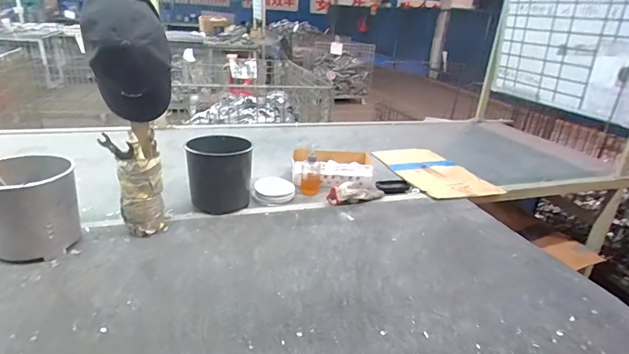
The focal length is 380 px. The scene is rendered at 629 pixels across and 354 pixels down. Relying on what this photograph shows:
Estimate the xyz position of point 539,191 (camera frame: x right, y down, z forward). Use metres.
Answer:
(0.845, 0.056, 1.442)

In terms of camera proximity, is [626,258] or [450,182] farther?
[626,258]

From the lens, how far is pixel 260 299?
74.8 cm

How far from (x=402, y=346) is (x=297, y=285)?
0.24m

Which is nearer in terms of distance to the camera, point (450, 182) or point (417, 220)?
point (417, 220)

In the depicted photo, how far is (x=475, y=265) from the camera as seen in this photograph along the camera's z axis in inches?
36.10

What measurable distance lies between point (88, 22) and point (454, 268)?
0.91m

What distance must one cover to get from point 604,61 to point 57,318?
80.68 inches

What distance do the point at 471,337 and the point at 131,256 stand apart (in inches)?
27.76

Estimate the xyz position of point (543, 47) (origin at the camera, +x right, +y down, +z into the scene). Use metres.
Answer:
(1.172, -0.660, 1.960)

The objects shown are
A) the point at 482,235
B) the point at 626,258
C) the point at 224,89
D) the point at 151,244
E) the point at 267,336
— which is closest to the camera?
the point at 267,336

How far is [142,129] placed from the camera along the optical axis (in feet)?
2.92

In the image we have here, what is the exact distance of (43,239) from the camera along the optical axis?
773 millimetres

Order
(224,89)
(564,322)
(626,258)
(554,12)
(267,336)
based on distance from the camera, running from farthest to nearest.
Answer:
(224,89) > (626,258) > (554,12) > (564,322) > (267,336)

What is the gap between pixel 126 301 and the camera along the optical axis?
705 millimetres

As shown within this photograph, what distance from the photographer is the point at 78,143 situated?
1.39m

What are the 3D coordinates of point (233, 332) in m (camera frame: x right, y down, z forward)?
(-0.140, 0.269, 0.665)

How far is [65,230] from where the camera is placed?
0.82 m

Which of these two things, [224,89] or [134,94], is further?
[224,89]

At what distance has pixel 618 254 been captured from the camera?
207.6 cm

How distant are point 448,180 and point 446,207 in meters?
0.27

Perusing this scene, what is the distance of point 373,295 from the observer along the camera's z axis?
0.79m

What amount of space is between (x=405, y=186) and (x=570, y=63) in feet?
4.06
